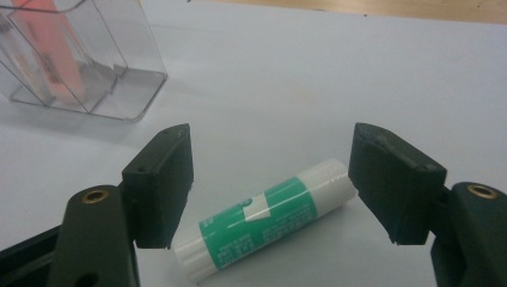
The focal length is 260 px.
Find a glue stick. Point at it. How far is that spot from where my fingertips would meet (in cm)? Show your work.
Where the fingertips would meet: at (273, 158), depth ≈ 11.2 cm
Glue stick: at (269, 218), depth ≈ 12.8 cm
Ahead = object depth − fingertip depth = 12.8 − 11.2 = 1.6 cm
Right of the fingertips ≈ -0.1 cm
Down from the fingertips ≈ 3.0 cm
Straight-line distance = √(ahead² + right² + down²) = √(1.6² + (-0.1)² + 3.0²) = 3.4 cm
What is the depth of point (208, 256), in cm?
12.0
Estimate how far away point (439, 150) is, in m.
0.175
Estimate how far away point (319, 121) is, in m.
0.194
